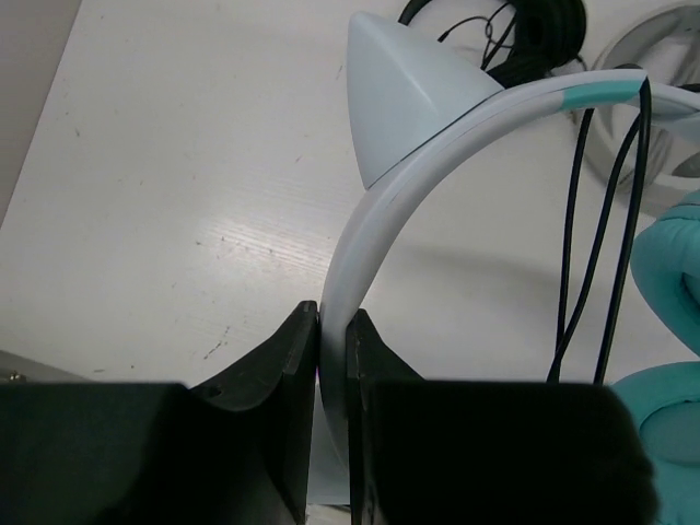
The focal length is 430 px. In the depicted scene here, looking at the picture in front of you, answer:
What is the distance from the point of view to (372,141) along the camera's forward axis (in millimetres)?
124

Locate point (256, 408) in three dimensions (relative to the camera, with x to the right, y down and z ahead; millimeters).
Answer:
(-12, 19, 56)

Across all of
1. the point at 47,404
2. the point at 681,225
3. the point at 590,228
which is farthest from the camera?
the point at 590,228

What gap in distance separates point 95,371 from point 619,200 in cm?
54.3

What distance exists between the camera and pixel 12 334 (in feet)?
1.427

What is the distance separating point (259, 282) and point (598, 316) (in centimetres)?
32.6

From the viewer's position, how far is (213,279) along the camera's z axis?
1.405 ft

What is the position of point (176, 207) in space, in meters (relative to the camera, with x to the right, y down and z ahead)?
(-0.178, -0.061, 0.439)

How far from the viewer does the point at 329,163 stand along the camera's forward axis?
434 mm

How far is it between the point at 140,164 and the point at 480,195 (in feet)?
1.151

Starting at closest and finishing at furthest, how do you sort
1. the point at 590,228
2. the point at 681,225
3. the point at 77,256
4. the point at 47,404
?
the point at 47,404, the point at 681,225, the point at 590,228, the point at 77,256

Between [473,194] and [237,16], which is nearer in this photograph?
[473,194]

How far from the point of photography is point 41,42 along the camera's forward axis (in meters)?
0.443

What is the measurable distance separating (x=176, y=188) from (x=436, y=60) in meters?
0.383

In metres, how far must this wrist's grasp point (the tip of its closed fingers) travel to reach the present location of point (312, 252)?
0.279

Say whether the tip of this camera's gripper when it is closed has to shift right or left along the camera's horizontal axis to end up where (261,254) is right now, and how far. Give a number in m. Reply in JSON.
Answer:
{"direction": "left", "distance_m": 0.082}

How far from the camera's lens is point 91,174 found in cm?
44.9

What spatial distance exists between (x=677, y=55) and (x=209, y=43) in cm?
47.2

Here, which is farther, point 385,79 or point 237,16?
point 237,16

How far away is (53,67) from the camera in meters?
0.464

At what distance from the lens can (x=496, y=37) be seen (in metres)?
0.430

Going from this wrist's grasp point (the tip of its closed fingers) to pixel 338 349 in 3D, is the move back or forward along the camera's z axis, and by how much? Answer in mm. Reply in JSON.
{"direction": "back", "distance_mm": 25}

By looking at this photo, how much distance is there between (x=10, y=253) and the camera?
445 millimetres

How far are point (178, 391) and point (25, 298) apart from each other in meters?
0.512

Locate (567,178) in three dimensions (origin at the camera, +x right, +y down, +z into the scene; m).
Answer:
(0.213, -0.086, 0.418)

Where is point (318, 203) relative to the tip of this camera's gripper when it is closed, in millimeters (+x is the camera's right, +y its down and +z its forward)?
(-25, -79, 281)

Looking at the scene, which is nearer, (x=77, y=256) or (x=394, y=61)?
(x=394, y=61)
